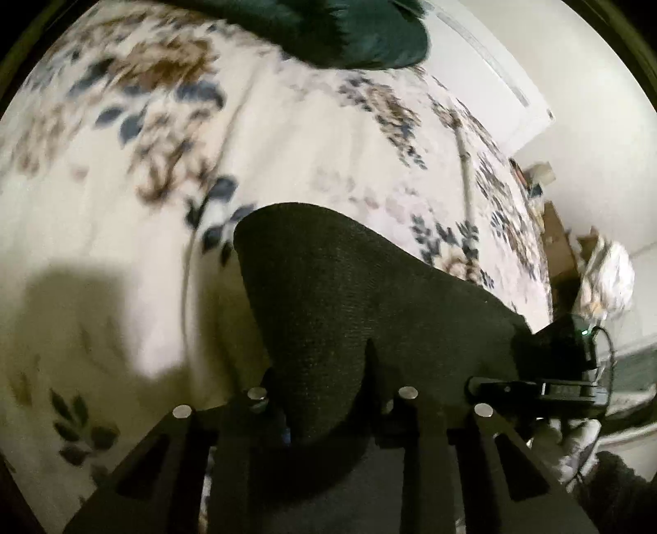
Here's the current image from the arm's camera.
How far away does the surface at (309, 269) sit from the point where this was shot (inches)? 4in
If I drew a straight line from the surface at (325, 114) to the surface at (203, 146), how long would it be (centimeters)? 16cm
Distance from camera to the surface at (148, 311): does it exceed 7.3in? no
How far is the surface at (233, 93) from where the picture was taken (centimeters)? 18cm
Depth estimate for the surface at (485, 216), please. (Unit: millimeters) 394mm
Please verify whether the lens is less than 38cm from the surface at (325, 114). yes
